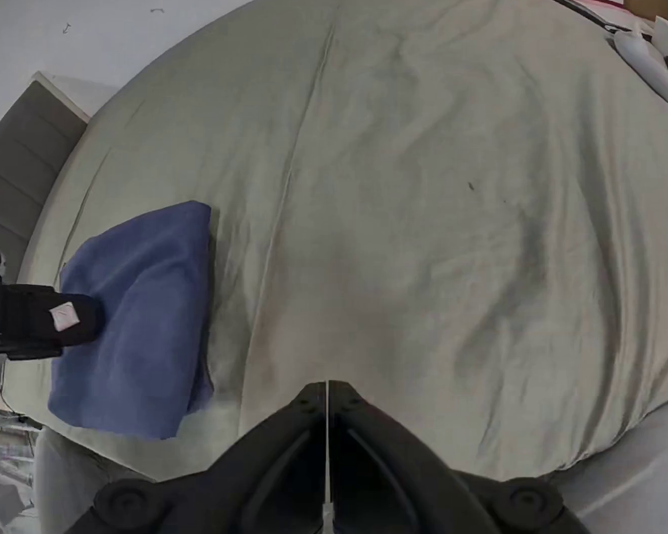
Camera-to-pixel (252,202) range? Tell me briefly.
Close to 9.0 inches.
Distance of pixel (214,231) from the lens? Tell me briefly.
About 9.1 inches.
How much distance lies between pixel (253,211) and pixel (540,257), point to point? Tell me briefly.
Roughly 8.3 inches in a straight line.
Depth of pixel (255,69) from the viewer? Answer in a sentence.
It's about 13.5 inches away.
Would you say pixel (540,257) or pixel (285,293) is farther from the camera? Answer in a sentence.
My answer is pixel (285,293).
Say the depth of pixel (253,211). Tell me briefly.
8.8 inches from the camera.
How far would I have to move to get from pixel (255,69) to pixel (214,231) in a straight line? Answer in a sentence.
It comes to 11.0 inches.
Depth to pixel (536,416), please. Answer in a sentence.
It's about 4.5 inches away.
